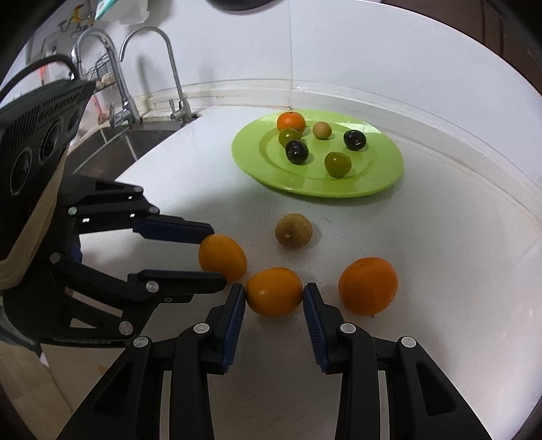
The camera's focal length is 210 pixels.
the small brown fruit at (294,229) width - 2.7 cm
the orange at (368,284) camera distance - 11.2 cm
depth at the green plate - 24.2 cm
